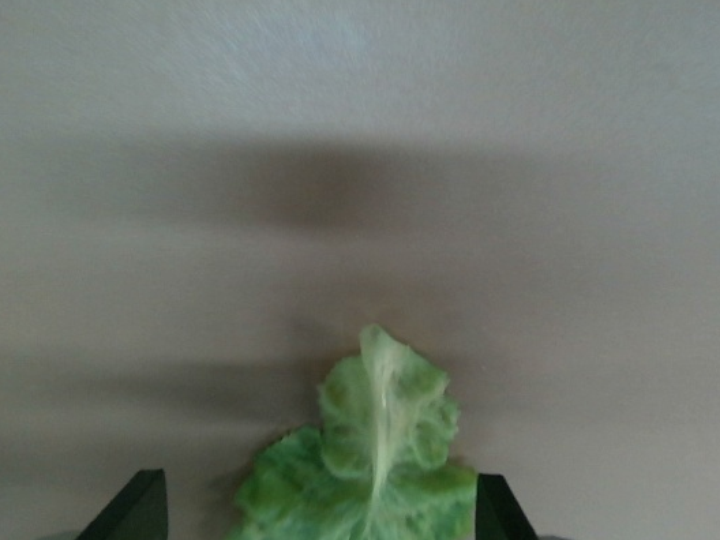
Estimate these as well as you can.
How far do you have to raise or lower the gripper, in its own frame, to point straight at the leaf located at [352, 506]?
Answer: Go 0.043 meters down.
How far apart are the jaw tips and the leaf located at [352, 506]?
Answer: The leaf located at [352, 506] is 0.080 meters away.
